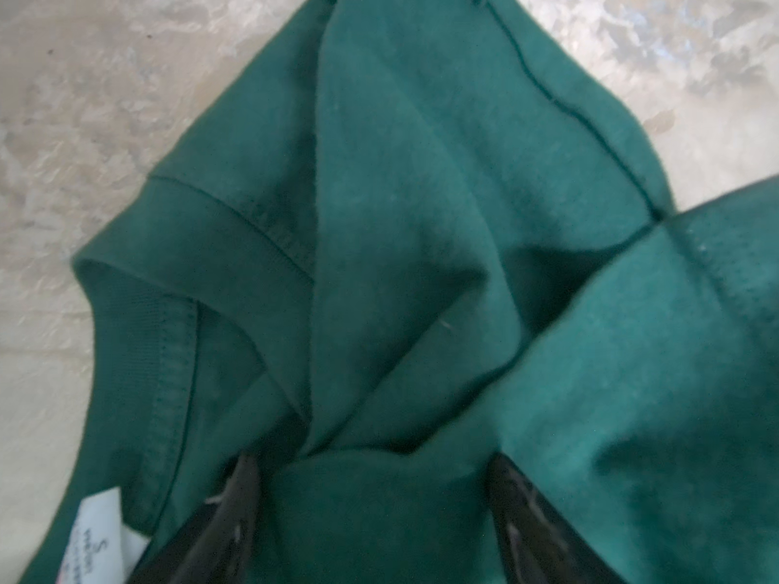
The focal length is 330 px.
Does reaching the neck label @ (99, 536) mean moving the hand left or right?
Left

